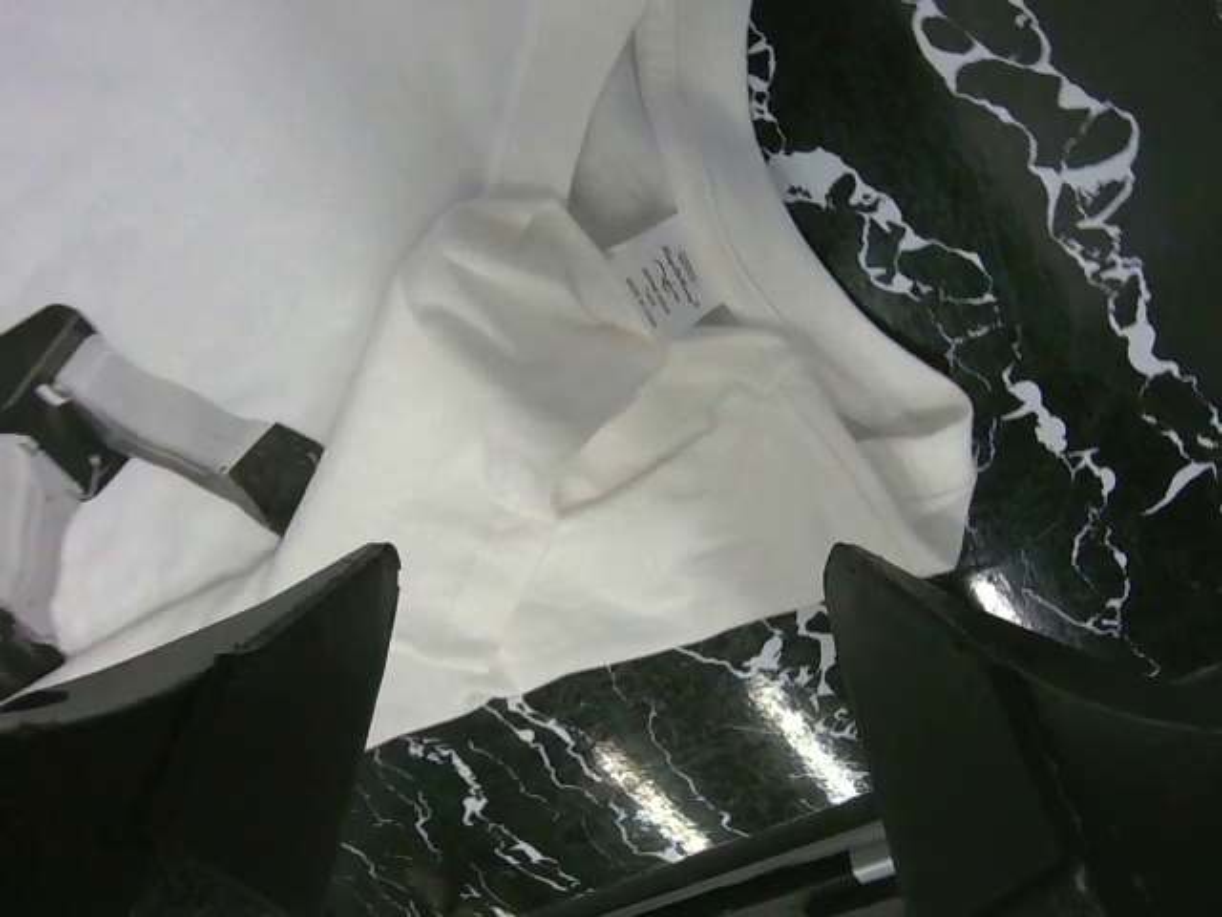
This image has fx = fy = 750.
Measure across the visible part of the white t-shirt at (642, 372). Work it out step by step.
True span ≈ 25.9 cm
Opposite edges: (151, 372), (932, 372)
Span in pixels = 932 − 151 = 781 px
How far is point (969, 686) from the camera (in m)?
0.091
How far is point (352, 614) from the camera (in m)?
0.125
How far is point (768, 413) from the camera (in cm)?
24.0
